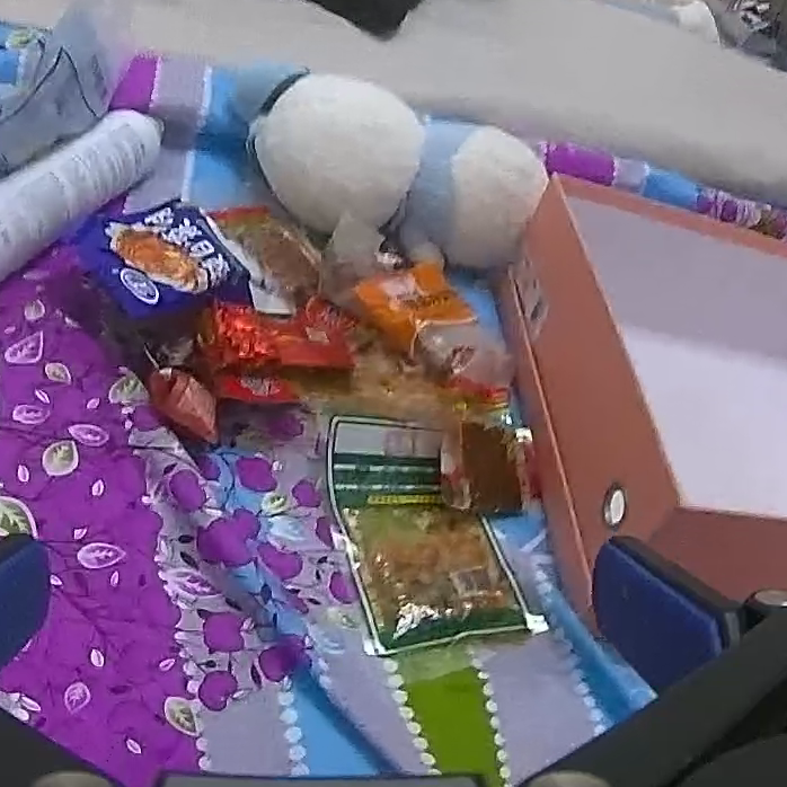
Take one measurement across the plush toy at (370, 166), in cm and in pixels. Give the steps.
Physical size ≈ 22.4 cm
Opposite edges: (252, 124), (525, 222)
Apparent size = √((525 - 252)² + (222 - 124)²) = 290 px
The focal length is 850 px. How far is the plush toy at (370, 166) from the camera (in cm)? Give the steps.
Depth = focal length · physical size / apparent size = 850 · 22.4 / 290 = 65.7 cm
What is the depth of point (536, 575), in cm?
46.0
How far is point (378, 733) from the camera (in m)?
0.365
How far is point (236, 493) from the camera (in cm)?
46.3
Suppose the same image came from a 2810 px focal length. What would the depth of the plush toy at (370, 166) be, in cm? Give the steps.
Depth = focal length · physical size / apparent size = 2810 · 22.4 / 290 = 217.0 cm
